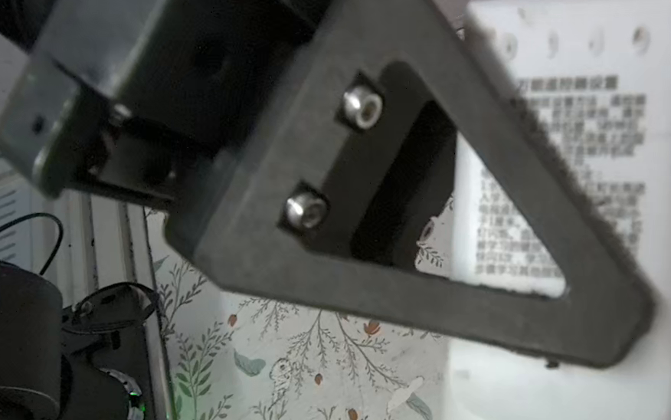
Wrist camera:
What's the range from the camera to the point at <262, 388> (inches)? -> roughly 15.0 inches
Which one's further back, the point at <479, 264> or the point at <106, 296>? -> the point at <106, 296>
How far is the point at <482, 33> from me, looking through this camera (inches)? -> roughly 4.3 inches
From the viewpoint of this shot, is the point at <374, 101> under 5 inches away? Yes or no? -> yes
What's the depth to the point at <358, 69> (inches)? -> roughly 3.9 inches
